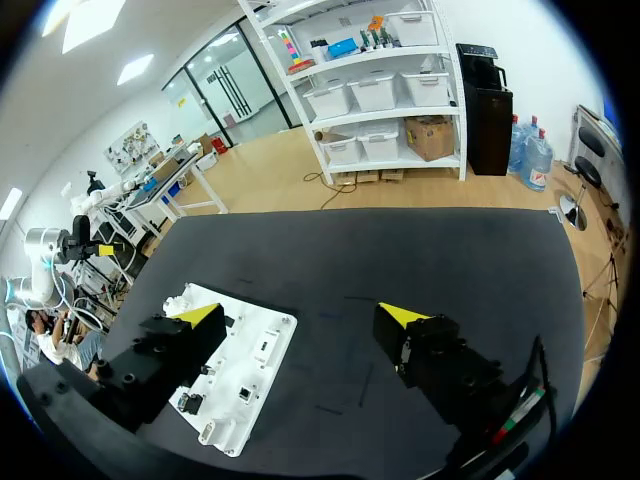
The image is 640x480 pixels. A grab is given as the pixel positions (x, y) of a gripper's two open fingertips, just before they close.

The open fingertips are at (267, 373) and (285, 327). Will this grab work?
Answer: Yes

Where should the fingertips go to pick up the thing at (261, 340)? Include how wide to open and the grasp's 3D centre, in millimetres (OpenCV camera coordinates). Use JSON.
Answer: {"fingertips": [[253, 342], [291, 351]], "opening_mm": 64, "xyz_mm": [-51, 156, 261]}

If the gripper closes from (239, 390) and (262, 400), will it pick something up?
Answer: Yes

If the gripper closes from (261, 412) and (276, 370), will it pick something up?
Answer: No

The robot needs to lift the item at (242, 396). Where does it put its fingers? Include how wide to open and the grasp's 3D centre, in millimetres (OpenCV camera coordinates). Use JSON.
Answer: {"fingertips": [[238, 386], [263, 404]], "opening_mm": 50, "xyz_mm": [-79, 218, 217]}

